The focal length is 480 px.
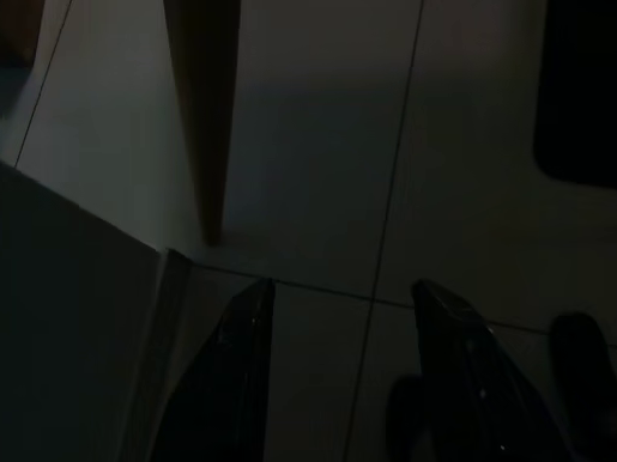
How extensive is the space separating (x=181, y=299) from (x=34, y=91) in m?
0.463

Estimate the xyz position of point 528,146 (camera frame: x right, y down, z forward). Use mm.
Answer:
(357, -136, 769)

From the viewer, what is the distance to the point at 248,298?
9.6 cm

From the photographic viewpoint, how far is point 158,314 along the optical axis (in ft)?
2.146

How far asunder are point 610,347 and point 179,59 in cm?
70.7

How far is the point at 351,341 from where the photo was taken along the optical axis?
28.05 inches

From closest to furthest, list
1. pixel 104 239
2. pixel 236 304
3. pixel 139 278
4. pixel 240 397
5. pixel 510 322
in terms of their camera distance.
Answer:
pixel 240 397 < pixel 236 304 < pixel 104 239 < pixel 139 278 < pixel 510 322

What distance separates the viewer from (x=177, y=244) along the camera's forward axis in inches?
29.62

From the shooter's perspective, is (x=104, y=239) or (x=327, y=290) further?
(x=327, y=290)

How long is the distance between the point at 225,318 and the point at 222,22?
11.51 inches

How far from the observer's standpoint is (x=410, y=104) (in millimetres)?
791

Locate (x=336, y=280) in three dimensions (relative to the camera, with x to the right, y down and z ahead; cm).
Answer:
(4.3, 7.7, 73.5)

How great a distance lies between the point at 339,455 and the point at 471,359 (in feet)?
2.201

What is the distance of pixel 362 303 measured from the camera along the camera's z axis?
72.3cm

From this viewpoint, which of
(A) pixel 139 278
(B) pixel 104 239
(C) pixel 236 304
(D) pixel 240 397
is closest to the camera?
(D) pixel 240 397

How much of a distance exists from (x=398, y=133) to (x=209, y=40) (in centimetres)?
48.9

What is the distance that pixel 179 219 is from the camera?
0.767 m

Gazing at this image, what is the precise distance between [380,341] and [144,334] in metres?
0.336

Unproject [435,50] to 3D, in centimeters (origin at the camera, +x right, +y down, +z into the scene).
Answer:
(21.6, -30.7, 81.3)

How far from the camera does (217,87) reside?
1.300 feet

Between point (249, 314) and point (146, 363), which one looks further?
point (146, 363)

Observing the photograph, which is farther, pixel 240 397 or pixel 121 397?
pixel 121 397

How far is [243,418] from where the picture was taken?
7.0cm
